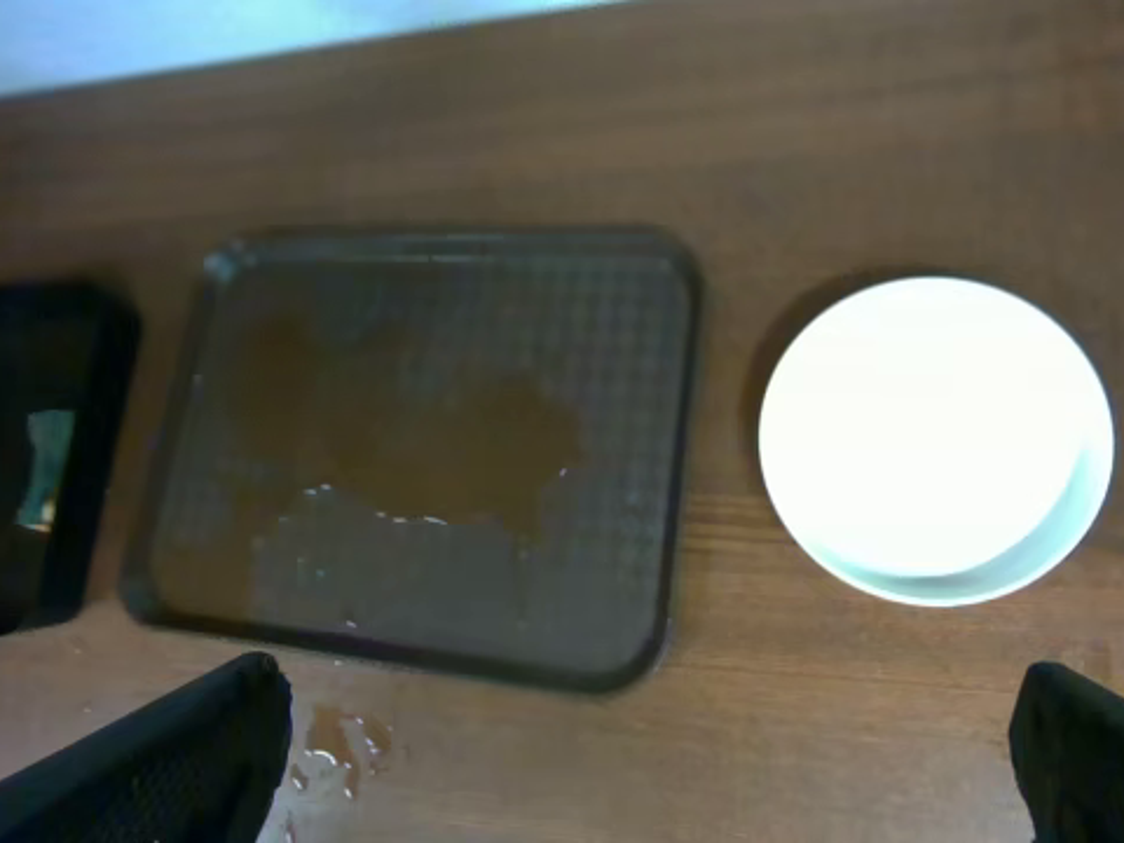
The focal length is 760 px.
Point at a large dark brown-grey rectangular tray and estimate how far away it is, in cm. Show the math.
Position in the image: (420, 446)
Edges: (387, 659), (440, 233)
Apparent size = √((440 − 387)² + (659 − 233)²) = 429 px
Actual size ≈ 30.5 cm
Depth = focal length × actual size / apparent size = 760 × 30.5 / 429 = 54.0 cm
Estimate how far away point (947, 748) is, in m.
0.407
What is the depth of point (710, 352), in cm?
49.8
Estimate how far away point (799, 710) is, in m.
0.430
